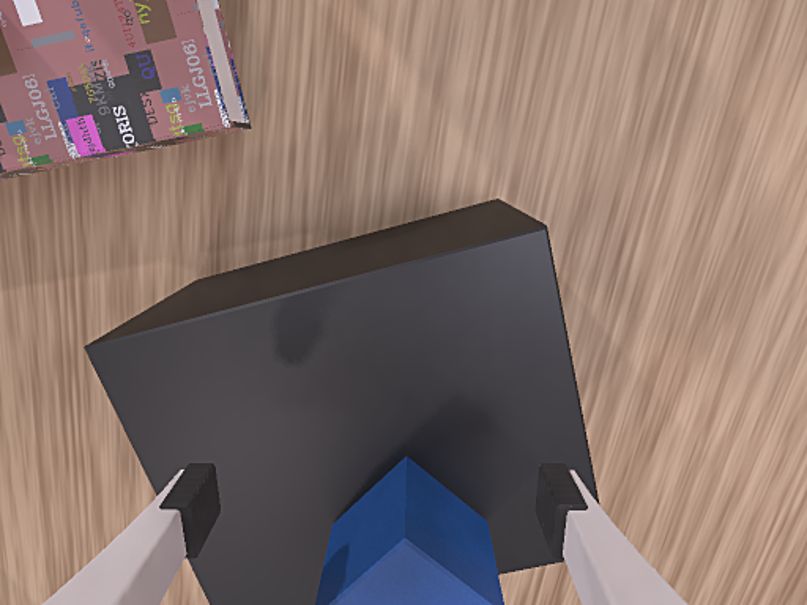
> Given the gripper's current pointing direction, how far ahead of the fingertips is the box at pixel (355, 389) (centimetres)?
Roughly 3.4 cm
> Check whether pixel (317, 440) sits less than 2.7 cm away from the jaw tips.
No
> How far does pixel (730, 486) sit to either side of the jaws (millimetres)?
Right by 168 mm
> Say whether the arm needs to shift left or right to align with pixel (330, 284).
Left
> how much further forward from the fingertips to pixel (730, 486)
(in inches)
Roughly 4.4 in
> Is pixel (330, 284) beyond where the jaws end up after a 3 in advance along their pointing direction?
No
